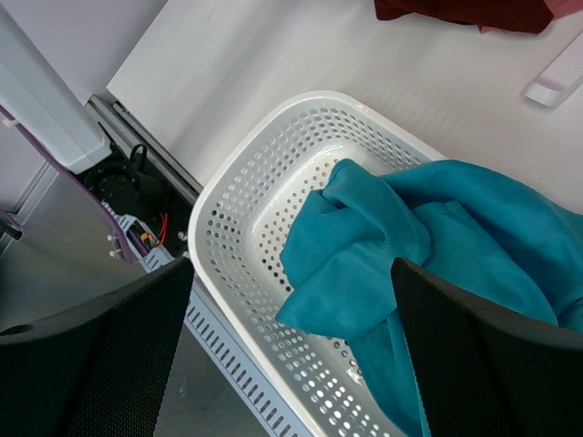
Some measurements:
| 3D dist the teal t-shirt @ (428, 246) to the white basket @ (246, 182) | 22 cm |
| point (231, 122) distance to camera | 52 cm |
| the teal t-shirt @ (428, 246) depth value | 29 cm |
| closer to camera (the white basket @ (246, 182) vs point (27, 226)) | The white basket @ (246, 182) |
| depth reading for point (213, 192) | 40 cm |
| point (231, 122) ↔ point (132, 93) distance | 25 cm |
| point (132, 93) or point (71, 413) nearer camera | Point (71, 413) |
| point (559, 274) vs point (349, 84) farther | Point (349, 84) |
